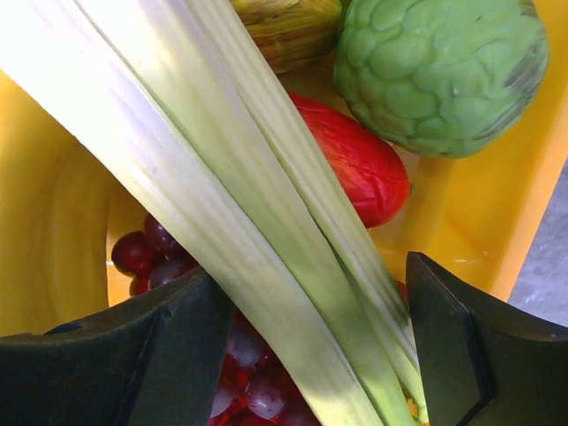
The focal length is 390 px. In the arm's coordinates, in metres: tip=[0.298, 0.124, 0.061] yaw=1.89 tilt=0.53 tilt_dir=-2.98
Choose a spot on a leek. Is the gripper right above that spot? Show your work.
Leek: pixel (145, 70)
Spot straight below the gripper: (324, 259)
Error right in the picture ≈ -0.043 m
Error up in the picture ≈ 0.069 m
Picture right, in the arm's axes = (cos(yaw), sin(yaw)) = (cos(1.89), sin(1.89)) = (-0.314, 0.949)
Picture up, in the arm's axes = (-sin(yaw), cos(yaw)) = (-0.949, -0.314)
Move = error right × picture right + error up × picture up = -0.043 × (-0.314, 0.949) + 0.069 × (-0.949, -0.314) = (-0.052, -0.062) m
Target = tip + move = (0.298, 0.124) + (-0.052, -0.062) = (0.246, 0.062) m
Length of the move = √((-0.052)² + (-0.062)²) = 0.081 m
Lined up (within 0.02 m)? 0.081 ≥ 0.02, so no
